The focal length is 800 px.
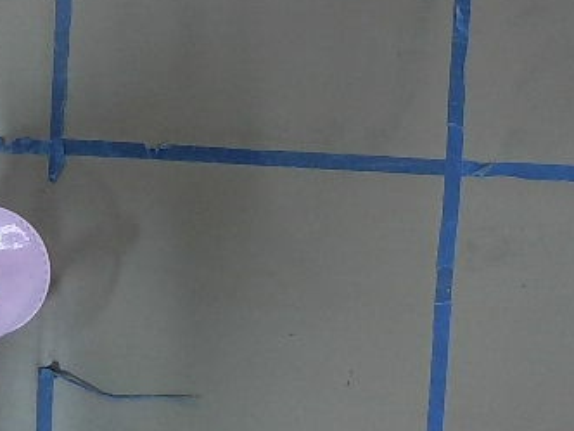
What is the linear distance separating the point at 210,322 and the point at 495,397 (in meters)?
0.18

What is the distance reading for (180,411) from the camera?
515 mm

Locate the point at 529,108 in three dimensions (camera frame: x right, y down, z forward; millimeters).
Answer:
(148, -66, 491)

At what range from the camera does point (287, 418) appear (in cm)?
51.4

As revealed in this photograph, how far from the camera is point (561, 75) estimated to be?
48.8 centimetres

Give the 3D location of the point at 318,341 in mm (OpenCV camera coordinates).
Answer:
(20, 79, 508)

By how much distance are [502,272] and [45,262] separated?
283 mm

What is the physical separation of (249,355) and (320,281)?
0.07 metres

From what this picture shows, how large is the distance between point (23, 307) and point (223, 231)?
12.6cm

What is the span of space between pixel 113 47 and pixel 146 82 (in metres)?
0.03

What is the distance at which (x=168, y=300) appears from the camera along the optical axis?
0.51 meters

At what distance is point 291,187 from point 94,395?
182 millimetres

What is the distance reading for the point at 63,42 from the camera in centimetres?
49.3

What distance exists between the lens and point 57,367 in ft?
1.69

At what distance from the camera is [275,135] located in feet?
1.63

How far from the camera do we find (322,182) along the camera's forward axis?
0.50 m

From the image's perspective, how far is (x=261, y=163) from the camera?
0.50 m

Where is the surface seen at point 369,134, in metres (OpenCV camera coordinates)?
(0.051, -0.050, 0.494)
